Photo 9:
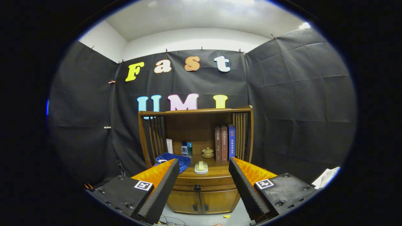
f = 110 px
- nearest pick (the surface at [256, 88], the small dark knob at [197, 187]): The small dark knob at [197, 187].
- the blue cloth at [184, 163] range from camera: 22 inches.
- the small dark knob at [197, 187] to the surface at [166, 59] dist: 63 inches.
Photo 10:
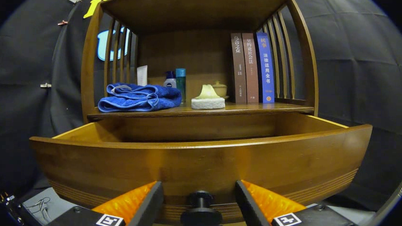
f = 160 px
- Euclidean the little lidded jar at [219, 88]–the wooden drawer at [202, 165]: 17 inches.
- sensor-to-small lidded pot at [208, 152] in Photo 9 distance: 28 inches.
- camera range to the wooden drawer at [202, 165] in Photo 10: 5 inches.
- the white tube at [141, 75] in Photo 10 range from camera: 22 inches.
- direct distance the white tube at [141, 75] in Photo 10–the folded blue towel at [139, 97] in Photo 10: 10 inches.
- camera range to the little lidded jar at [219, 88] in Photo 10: 21 inches.
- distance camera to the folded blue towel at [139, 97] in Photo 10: 14 inches.
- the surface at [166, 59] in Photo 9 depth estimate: 49 inches.
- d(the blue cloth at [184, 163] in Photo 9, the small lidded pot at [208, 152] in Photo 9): 8 inches.
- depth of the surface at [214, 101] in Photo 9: 46 inches.
